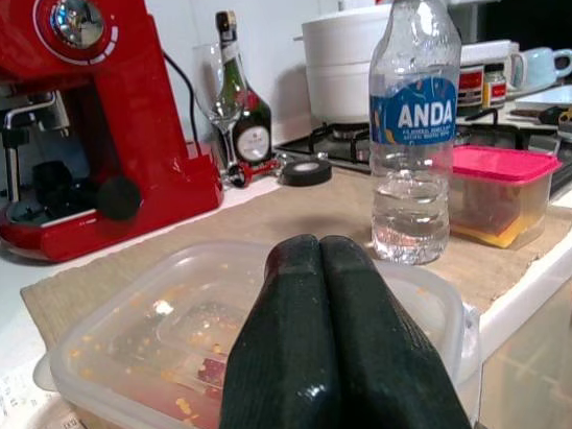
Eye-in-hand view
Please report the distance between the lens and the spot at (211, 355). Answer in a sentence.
The spot at (211, 355) sits about 242 millimetres away.
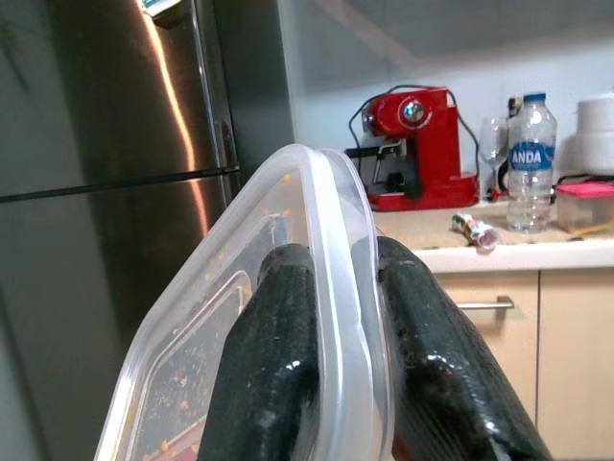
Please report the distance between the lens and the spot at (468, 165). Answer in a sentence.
The spot at (468, 165) sits about 1036 millimetres away.
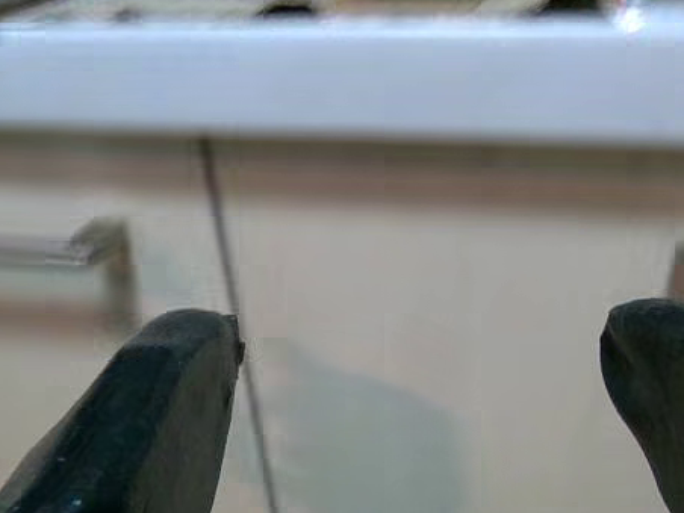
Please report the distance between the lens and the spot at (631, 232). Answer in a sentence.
The spot at (631, 232) sits about 225 millimetres away.
